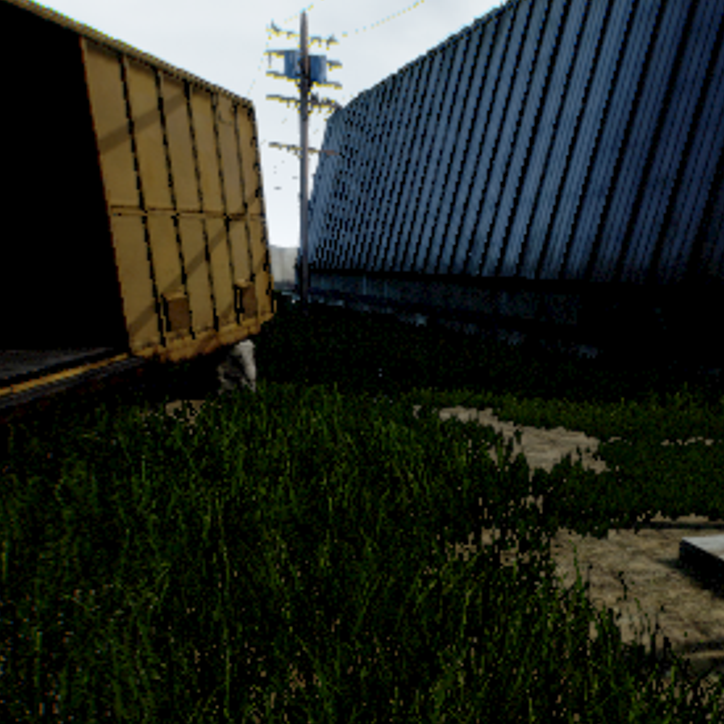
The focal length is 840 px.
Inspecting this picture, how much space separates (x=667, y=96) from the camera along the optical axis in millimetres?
19962

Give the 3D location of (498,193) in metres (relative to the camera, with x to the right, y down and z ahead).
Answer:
(4.63, -5.32, 28.38)

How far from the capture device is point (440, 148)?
3527 cm

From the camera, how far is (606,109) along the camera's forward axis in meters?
22.7

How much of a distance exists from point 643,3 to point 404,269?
53.1 ft

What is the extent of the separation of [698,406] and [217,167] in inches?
318

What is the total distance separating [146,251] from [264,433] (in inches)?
127

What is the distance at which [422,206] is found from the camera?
119 feet

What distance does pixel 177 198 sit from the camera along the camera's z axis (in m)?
11.5

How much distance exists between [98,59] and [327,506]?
20.4 ft

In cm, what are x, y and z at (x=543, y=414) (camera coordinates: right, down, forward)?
(258, 73, 1169)

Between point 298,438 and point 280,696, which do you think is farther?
point 298,438

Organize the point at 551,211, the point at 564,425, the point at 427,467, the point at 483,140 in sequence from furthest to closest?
the point at 483,140 → the point at 551,211 → the point at 564,425 → the point at 427,467

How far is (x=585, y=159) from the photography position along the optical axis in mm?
23290

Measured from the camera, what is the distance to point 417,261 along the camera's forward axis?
35.2 metres

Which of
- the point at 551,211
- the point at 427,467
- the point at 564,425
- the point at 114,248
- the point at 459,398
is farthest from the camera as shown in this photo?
the point at 551,211

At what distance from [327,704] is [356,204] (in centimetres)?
4449

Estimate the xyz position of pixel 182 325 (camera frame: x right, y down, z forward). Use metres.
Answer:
(-2.05, -0.35, 11.32)

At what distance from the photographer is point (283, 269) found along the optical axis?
250ft

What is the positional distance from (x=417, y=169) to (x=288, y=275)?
129ft

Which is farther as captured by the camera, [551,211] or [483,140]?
[483,140]

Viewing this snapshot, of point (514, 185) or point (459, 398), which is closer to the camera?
point (459, 398)

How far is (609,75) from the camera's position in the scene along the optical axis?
913 inches
